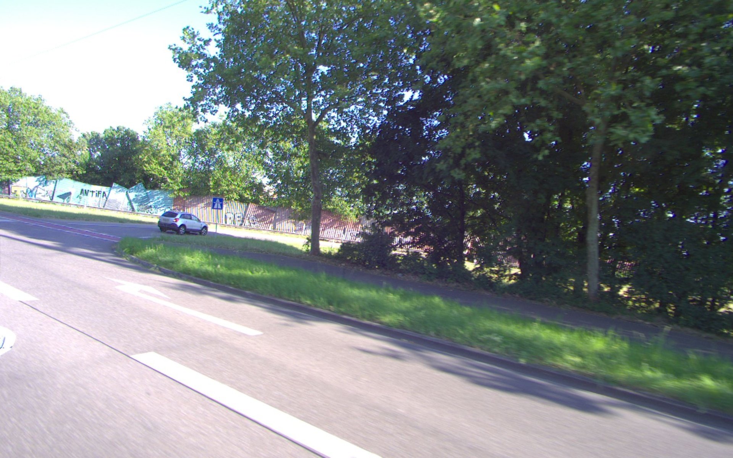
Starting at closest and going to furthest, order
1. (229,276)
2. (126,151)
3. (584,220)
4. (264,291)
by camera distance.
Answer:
(264,291), (229,276), (584,220), (126,151)

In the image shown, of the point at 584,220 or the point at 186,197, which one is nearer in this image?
the point at 584,220

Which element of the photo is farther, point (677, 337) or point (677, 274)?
point (677, 274)

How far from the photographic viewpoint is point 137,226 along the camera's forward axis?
107 ft

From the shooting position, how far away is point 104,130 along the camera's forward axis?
2575 inches

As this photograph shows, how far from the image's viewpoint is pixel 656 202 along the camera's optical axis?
1118cm

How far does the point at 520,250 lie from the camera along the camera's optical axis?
14.3 m

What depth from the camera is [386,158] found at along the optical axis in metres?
16.3

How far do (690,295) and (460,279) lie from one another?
6.68 m

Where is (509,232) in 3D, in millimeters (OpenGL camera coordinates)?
(4987, 233, -13311)

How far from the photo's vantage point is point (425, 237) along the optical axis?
1876 cm

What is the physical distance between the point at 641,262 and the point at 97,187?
244ft

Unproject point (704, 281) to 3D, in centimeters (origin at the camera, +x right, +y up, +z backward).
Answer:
(898, -109, -1005)

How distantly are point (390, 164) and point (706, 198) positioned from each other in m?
10.3

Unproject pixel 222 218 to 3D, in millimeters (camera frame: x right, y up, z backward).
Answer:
(-23394, 3147, -60660)

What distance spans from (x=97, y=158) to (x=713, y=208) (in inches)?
3088

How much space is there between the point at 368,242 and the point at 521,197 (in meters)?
6.66

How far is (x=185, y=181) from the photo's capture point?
5994 cm

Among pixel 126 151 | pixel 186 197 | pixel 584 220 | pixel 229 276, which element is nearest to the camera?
pixel 229 276

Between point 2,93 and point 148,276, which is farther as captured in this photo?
point 2,93

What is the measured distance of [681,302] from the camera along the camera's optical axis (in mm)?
10165

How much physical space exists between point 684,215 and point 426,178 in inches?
313

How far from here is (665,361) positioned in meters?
5.45
